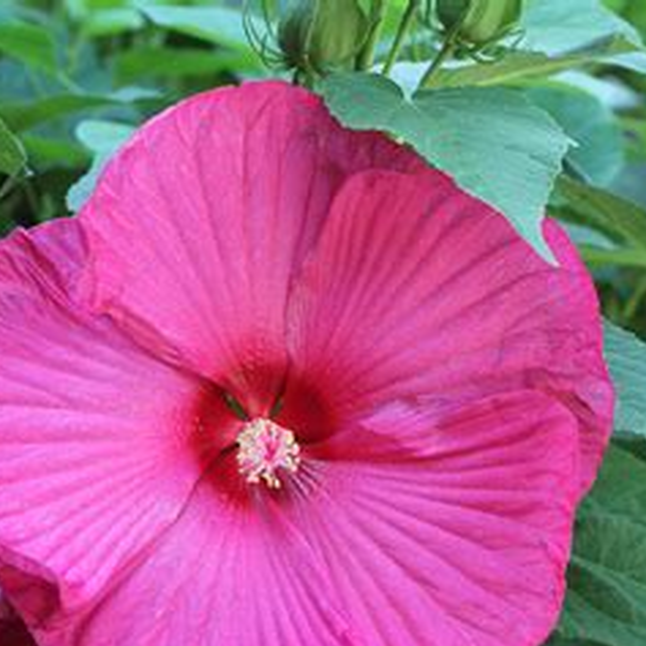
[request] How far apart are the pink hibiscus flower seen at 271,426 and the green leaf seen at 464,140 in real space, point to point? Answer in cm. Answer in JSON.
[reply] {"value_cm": 10.5}
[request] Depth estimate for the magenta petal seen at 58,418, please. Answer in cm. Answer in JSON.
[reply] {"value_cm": 74.4}
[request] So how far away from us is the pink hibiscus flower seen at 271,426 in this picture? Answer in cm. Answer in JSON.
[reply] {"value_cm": 79.2}
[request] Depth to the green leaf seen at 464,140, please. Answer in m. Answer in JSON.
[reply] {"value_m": 0.760}
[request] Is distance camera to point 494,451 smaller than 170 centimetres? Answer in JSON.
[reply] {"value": true}
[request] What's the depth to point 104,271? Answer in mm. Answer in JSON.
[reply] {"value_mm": 744}
